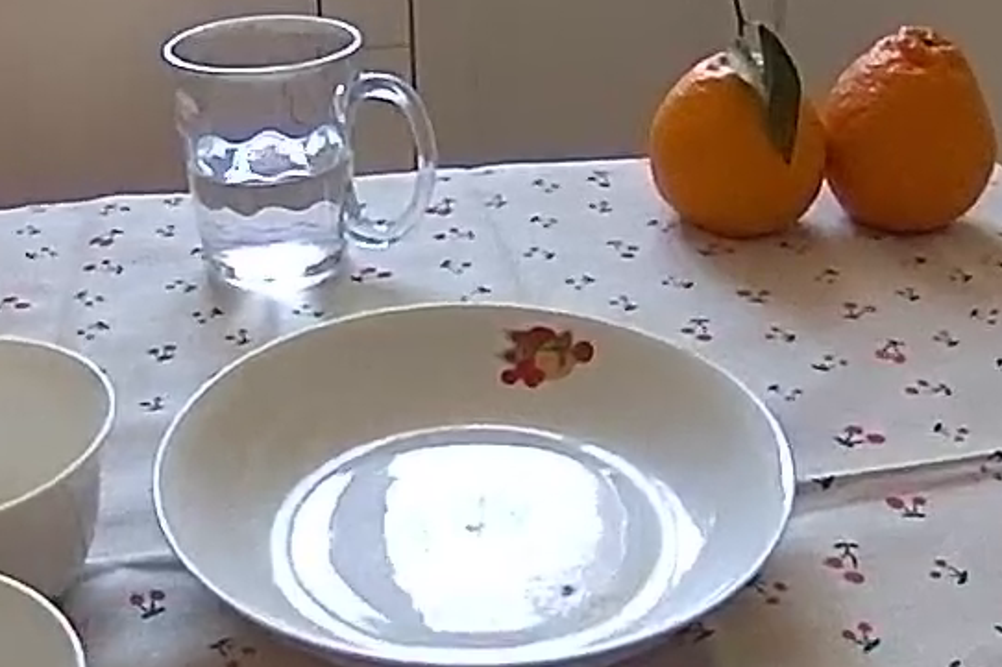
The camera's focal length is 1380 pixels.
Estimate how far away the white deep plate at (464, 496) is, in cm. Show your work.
Physical span ≈ 17.9 cm
Edges: (154, 496), (792, 496)
Span in the image = 792 - 154 = 638 px
Distance from the camera = focal length * physical span / span in the image = 1380 * 17.9 / 638 = 38.7 cm
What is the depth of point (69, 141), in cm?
128.4
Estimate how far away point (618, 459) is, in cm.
43.8
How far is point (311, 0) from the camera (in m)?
1.254
